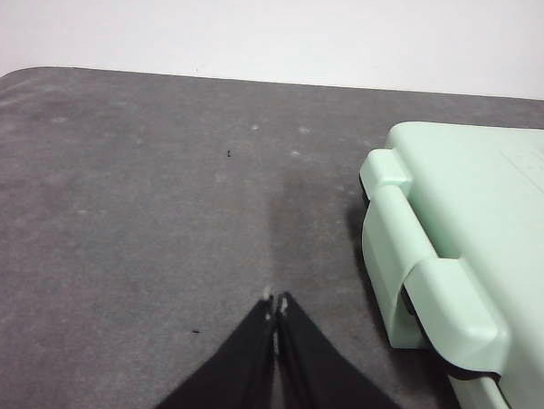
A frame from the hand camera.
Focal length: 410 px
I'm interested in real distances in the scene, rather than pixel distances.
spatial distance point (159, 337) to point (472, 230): 18.6 cm
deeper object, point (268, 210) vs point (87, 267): point (268, 210)
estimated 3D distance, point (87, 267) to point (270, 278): 12.8 cm
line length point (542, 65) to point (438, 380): 67.5 cm
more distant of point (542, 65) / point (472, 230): point (542, 65)
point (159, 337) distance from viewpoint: 24.6 cm
